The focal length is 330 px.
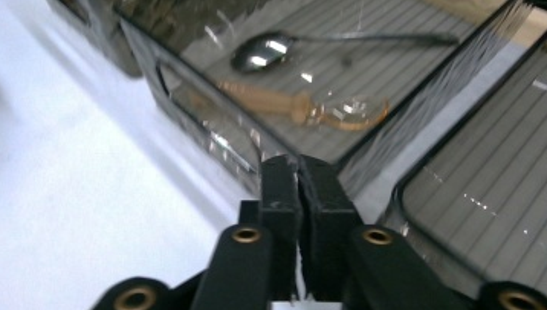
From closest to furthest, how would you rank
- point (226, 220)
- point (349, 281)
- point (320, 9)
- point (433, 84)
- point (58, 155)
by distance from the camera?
point (349, 281) < point (433, 84) < point (226, 220) < point (58, 155) < point (320, 9)

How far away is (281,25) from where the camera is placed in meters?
0.287

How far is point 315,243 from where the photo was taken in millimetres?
72

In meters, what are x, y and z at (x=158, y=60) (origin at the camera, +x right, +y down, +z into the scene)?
(-0.060, -0.050, 0.171)

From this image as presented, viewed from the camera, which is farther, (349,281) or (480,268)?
(480,268)

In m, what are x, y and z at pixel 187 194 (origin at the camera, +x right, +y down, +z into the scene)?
(-0.052, 0.024, 0.196)

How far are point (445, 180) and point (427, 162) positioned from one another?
0.016 meters

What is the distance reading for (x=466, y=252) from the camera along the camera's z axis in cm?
17.7

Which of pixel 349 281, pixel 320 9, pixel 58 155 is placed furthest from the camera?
pixel 320 9

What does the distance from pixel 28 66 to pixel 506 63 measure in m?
0.374

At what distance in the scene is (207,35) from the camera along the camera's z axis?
0.274 m

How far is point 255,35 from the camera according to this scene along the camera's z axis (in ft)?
0.848

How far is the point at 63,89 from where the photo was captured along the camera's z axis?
0.248m

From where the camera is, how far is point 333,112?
9.05 inches

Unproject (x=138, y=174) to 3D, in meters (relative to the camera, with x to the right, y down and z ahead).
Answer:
(-0.085, 0.012, 0.204)

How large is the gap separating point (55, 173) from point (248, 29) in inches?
7.19

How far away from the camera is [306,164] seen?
0.092m

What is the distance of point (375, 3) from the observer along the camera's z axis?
30.1cm

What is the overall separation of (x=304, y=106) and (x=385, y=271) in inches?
6.85

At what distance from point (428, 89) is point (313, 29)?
0.156 metres

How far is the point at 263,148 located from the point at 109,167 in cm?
12.3

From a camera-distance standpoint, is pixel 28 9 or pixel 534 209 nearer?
pixel 534 209

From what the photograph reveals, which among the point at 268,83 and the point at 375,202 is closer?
the point at 375,202
